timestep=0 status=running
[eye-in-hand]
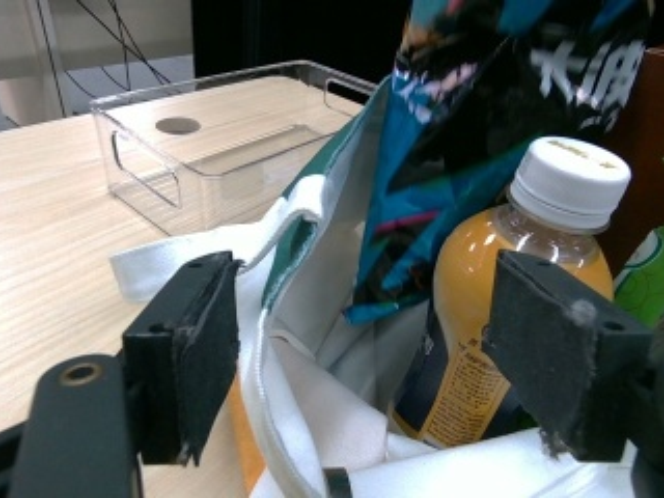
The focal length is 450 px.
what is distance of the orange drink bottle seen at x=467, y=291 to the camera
15.6 centimetres.

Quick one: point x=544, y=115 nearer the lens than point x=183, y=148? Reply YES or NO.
YES.

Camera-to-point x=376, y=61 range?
122.7 centimetres.

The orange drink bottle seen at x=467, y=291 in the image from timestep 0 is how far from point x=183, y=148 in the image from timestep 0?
39.3 centimetres.

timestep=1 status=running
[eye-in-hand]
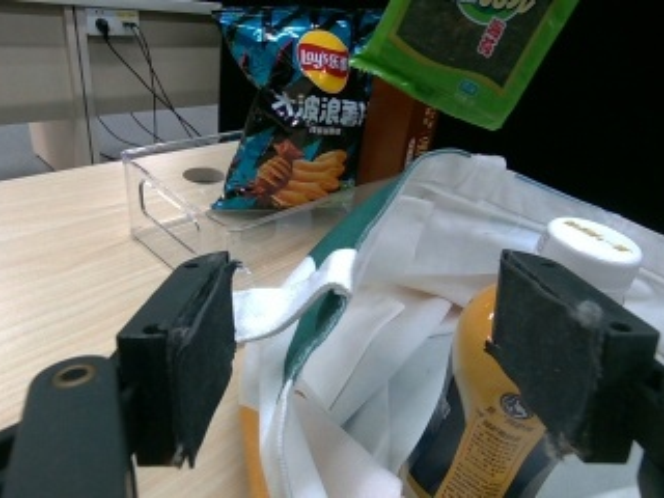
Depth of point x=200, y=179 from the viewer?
52.6 centimetres.

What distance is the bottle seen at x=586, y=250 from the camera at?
13.8 centimetres.

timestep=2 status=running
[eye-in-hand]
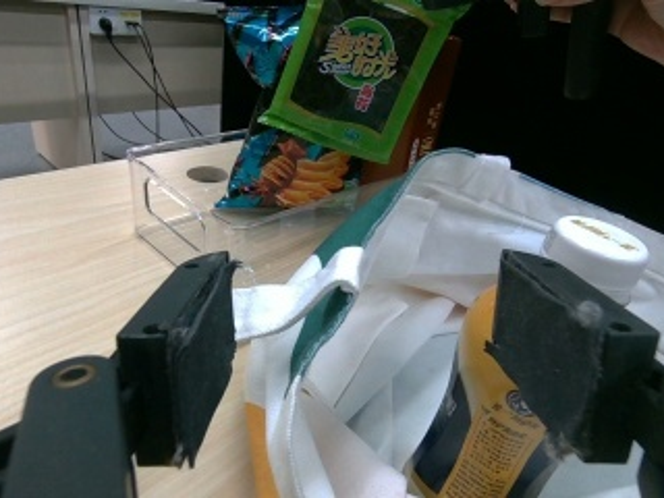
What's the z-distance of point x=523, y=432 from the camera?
16.3 centimetres.

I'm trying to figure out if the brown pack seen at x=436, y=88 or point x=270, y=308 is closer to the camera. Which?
Point x=270, y=308.

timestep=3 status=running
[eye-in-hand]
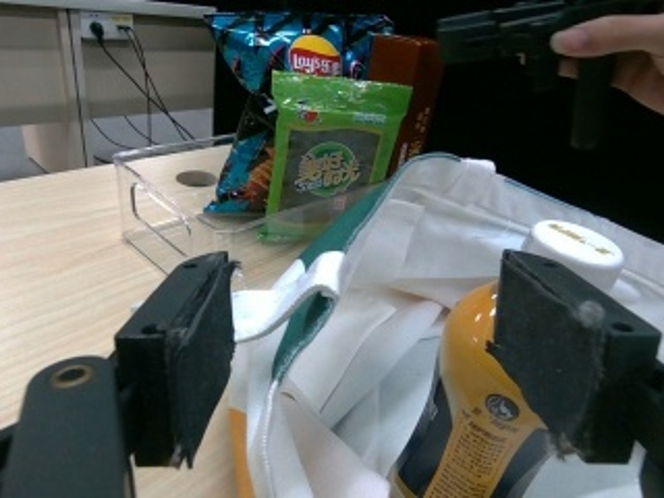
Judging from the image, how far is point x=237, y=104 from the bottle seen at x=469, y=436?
150.5 centimetres.

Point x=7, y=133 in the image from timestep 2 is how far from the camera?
204.6 centimetres.

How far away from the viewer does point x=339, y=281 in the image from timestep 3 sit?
17.7 centimetres.

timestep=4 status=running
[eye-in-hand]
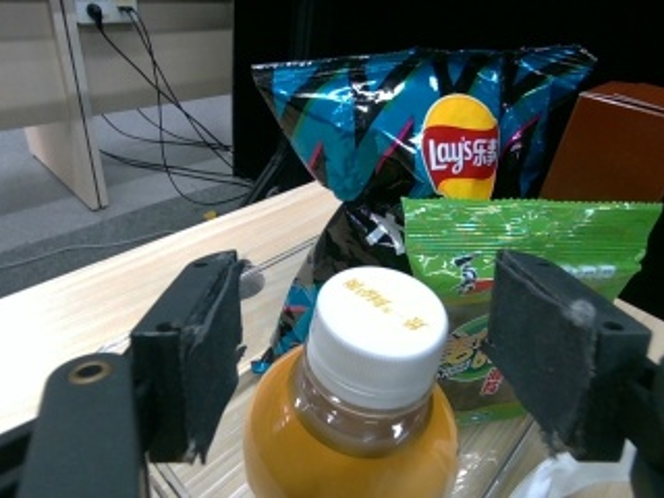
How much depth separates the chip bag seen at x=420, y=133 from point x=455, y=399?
4.2 centimetres.

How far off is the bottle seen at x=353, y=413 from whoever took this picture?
9.7 centimetres.

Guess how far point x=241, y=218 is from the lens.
43.9 centimetres.

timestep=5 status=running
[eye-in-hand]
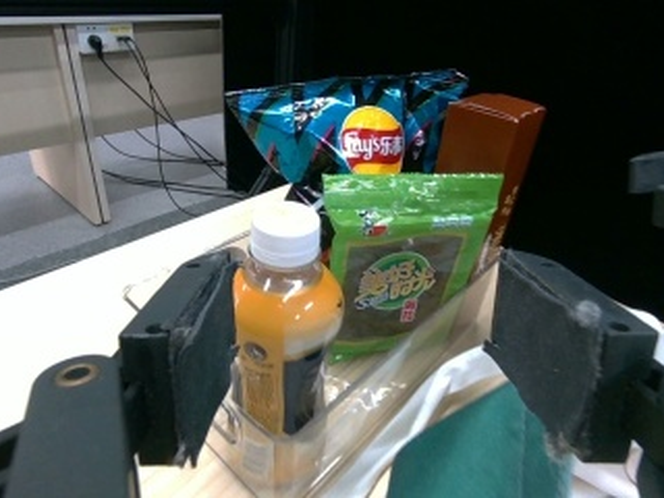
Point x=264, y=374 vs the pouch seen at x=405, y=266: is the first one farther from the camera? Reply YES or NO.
NO.

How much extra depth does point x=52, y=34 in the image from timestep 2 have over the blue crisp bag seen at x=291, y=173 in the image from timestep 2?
91.8 centimetres.

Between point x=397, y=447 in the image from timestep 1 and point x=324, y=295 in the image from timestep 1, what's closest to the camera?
Point x=324, y=295 in the image from timestep 1.

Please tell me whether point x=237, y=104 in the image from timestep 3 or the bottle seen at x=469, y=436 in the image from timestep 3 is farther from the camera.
Point x=237, y=104 in the image from timestep 3.

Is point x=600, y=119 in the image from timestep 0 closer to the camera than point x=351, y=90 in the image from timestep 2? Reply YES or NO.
YES.

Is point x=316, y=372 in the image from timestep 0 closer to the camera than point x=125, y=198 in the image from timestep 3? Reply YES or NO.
YES.

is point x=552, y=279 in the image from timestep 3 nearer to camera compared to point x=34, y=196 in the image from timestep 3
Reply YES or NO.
YES.

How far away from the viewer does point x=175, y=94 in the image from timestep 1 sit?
170.0 centimetres.

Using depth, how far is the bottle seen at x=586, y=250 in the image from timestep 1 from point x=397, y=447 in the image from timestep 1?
16.8 centimetres.

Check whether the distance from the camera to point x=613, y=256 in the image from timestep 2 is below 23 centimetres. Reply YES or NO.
YES.

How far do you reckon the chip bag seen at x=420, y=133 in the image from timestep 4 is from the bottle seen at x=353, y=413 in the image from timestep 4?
13.7 centimetres.

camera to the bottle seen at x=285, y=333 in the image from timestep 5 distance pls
19.4 centimetres.

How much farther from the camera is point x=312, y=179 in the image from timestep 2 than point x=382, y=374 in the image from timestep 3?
13.0 centimetres.

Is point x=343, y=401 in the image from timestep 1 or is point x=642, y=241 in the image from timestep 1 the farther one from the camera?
Point x=642, y=241 in the image from timestep 1.

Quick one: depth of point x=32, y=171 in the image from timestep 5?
189.8 centimetres.

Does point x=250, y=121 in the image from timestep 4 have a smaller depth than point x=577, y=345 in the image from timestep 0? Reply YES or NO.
NO.

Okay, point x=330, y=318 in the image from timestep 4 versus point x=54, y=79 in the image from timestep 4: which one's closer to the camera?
Point x=330, y=318 in the image from timestep 4.

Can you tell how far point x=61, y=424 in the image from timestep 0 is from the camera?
5.5 centimetres.

